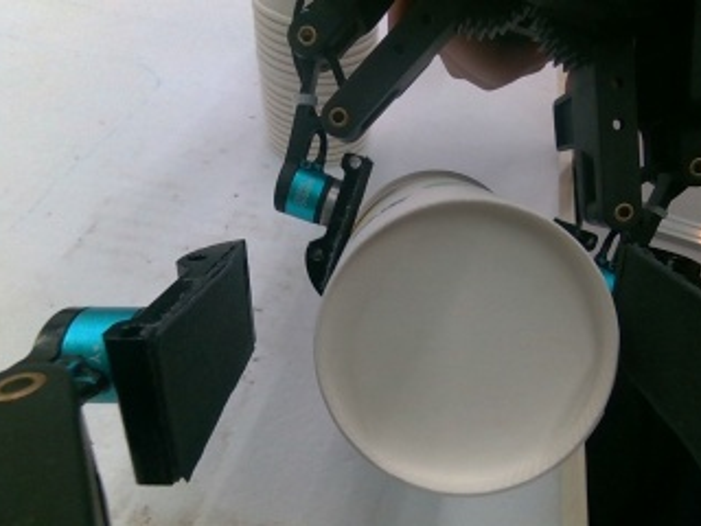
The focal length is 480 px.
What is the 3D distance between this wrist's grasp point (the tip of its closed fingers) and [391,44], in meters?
0.07

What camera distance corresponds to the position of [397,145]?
33.7 cm

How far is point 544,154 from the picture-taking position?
342mm

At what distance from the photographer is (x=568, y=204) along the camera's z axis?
0.31 metres

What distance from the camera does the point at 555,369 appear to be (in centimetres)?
7.5

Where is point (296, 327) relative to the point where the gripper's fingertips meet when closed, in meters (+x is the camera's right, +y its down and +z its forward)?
(-0.045, 0.025, 0.127)

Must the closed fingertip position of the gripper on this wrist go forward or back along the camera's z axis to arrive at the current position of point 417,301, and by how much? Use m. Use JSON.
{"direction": "back", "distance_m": 0.038}

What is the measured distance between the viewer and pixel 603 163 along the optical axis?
0.405 feet

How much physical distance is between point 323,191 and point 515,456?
86 mm

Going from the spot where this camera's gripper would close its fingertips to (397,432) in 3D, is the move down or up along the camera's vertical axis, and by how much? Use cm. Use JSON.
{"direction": "down", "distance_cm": 2.0}

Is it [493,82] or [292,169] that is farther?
[493,82]

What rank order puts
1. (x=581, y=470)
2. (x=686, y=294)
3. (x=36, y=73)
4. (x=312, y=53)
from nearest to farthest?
1. (x=686, y=294)
2. (x=312, y=53)
3. (x=581, y=470)
4. (x=36, y=73)

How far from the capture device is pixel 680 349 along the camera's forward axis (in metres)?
0.07

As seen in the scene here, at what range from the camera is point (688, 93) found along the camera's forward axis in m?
0.12

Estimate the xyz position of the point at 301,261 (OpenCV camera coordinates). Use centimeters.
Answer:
(-2.7, -0.1, 26.7)

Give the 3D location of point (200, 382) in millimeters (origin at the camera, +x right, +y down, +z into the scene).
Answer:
(-25, 20, 81)

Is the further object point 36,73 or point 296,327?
point 36,73

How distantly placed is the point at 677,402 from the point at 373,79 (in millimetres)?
100

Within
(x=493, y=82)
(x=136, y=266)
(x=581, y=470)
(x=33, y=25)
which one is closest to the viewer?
(x=493, y=82)

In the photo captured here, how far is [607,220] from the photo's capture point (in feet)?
0.41

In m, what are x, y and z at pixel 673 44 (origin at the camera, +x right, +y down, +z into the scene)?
(0.084, -0.057, 0.117)

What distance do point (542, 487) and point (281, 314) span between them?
143 mm

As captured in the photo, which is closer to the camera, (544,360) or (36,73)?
(544,360)

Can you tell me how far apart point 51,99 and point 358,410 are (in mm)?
374

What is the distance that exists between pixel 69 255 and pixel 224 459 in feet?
0.47

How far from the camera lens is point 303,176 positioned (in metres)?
0.14

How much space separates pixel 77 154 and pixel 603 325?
0.33 metres
